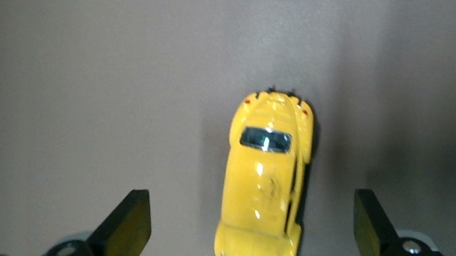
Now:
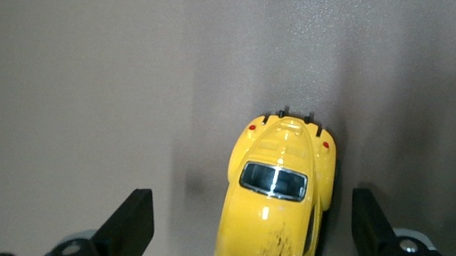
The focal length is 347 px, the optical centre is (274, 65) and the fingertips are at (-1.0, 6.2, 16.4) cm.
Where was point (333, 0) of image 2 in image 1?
[307, 0]
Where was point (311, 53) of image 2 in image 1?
[292, 42]
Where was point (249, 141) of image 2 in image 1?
[245, 112]
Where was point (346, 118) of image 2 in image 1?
[320, 92]
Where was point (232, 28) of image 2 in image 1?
[227, 24]
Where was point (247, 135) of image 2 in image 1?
[244, 107]
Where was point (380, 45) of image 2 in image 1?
[345, 34]
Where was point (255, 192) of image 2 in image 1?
[252, 148]
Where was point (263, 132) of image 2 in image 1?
[256, 105]
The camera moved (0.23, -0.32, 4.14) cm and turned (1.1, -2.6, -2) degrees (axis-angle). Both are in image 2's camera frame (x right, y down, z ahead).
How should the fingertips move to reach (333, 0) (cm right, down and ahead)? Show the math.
Same point in image 1: (307, 0)
Lens distortion: small
Without the rotation = (307, 0) rotated by (-1.1, 2.6, 2) degrees = (325, 8)
Disparity in x = 325 − 333 = -8 px, too small to triangulate
Depth by eye ≈ 15.4 cm
Right of the camera = (x − centre x) × depth ÷ focal length = (333 − 274) × 15.4 ÷ 347 = 2.6 cm
Down from the camera = (y − centre y) × depth ÷ focal length = (0 − 65) × 15.4 ÷ 347 = -2.9 cm
From the fingertips = (right, down, depth) − fingertips = (2.6, -2.9, 15.4) − (-1.0, 6.2, 16.4) = (3.6, -9.1, -1.0) cm
Would the fingertips close on that exact spot? no
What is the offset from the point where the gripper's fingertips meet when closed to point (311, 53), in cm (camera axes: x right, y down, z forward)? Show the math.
Same point in image 1: (292, 42)
Lens distortion: small
Without the rotation = (292, 42) rotated by (-1.1, 2.6, 2) degrees = (308, 50)
Disparity in x = 308 − 311 = -3 px, too small to triangulate
Depth by eye ≈ 15.7 cm
Right of the camera = (x − centre x) × depth ÷ focal length = (311 − 274) × 15.7 ÷ 347 = 1.7 cm
Down from the camera = (y − centre y) × depth ÷ focal length = (53 − 65) × 15.7 ÷ 347 = -0.5 cm
From the fingertips = (right, down, depth) − fingertips = (1.7, -0.5, 15.7) − (-1.0, 6.2, 16.4) = (2.7, -6.7, -0.7) cm
Would the fingertips close on that exact spot? no
